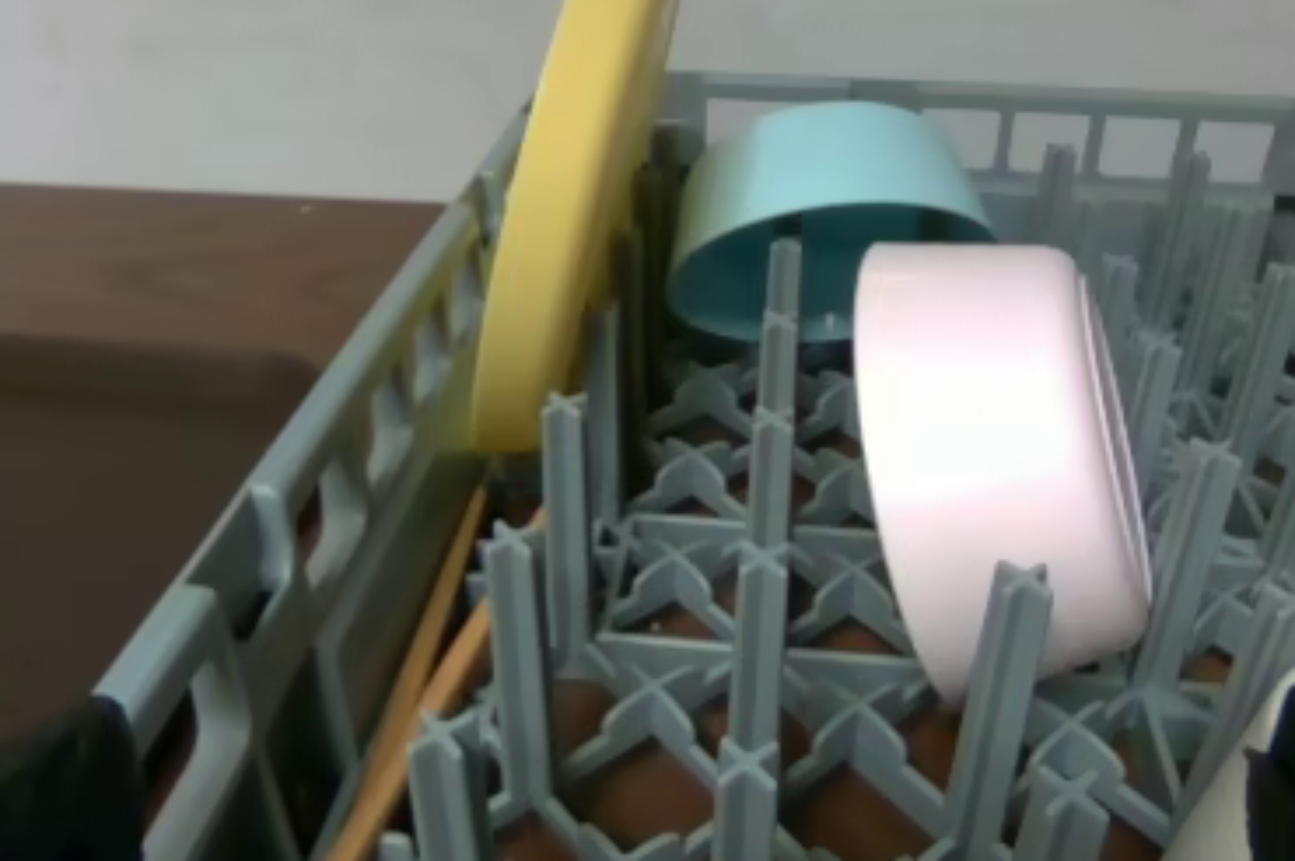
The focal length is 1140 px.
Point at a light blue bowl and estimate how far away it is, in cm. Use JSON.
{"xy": [841, 176], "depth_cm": 35.6}
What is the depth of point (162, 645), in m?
0.200
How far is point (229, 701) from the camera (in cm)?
22.8
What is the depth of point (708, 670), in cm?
31.2
